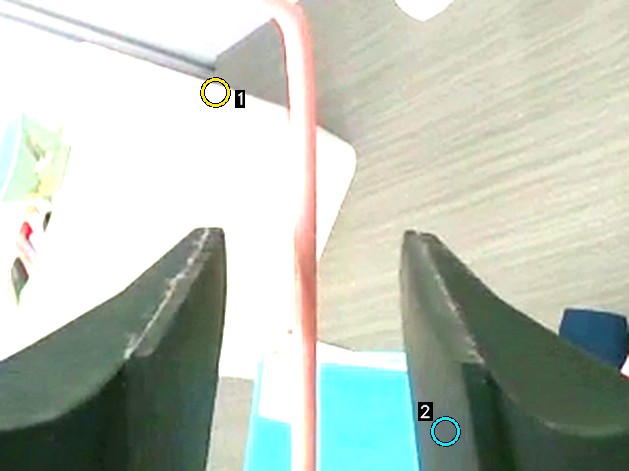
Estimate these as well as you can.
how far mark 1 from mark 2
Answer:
~0.742 m
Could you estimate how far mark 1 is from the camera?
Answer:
~0.810 m
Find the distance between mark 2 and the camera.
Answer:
~0.095 m
